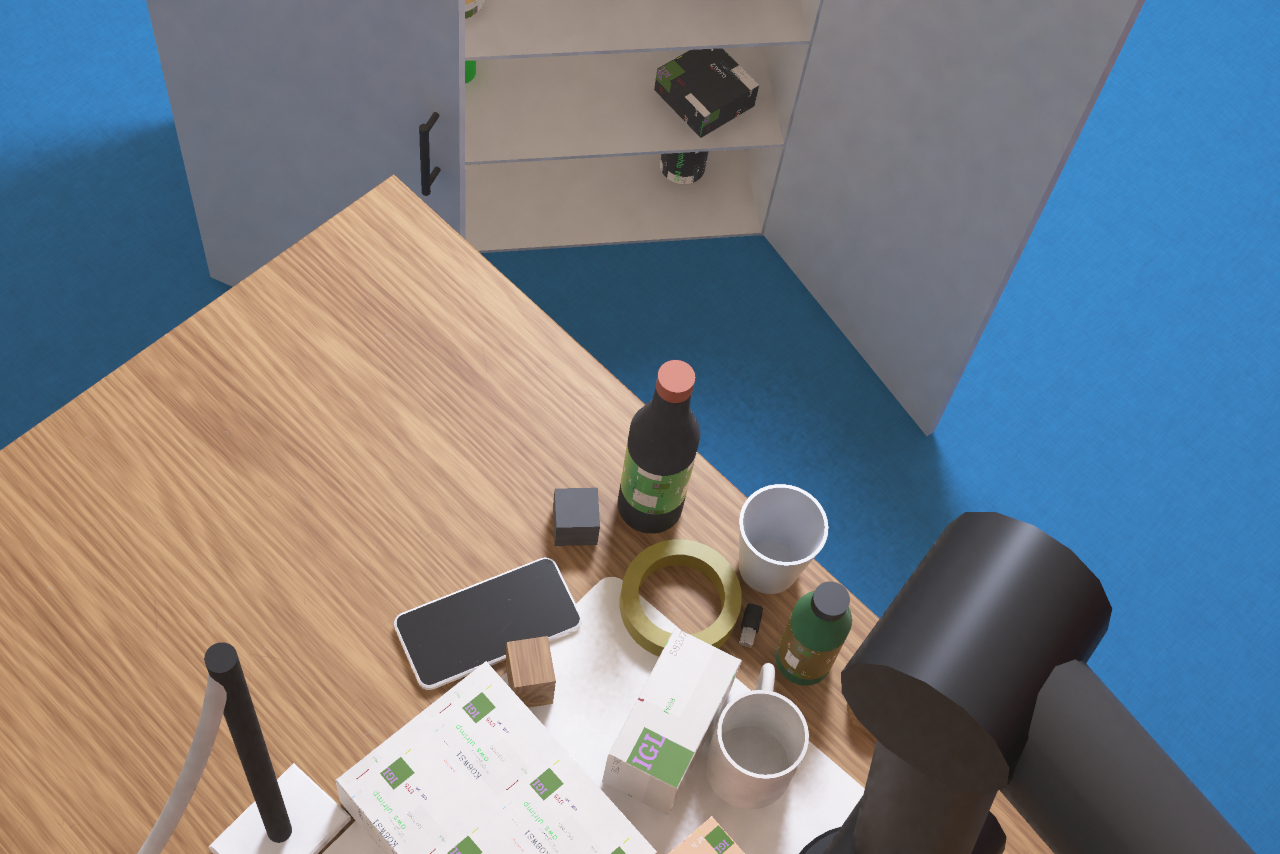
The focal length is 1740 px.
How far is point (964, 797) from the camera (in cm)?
105.5
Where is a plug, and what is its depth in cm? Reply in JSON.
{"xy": [750, 624], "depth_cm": 153.0}
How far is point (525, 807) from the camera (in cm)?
138.4
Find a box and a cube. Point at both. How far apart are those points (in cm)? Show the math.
Box: pixel (670, 721), depth ≈ 141.3 cm
Cube: pixel (576, 516), depth ≈ 153.7 cm
Gap in the image plane ≈ 17.9 cm
Depth gap = 153.7 - 141.3 = 12.4 cm
Distance = sqrt(gap in the image plane^2 + depth gap^2) = sqrt(17.9^2 + 12.4^2) = 21.8 cm
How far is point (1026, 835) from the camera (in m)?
1.47
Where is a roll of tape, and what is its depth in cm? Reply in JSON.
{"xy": [686, 558], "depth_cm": 154.7}
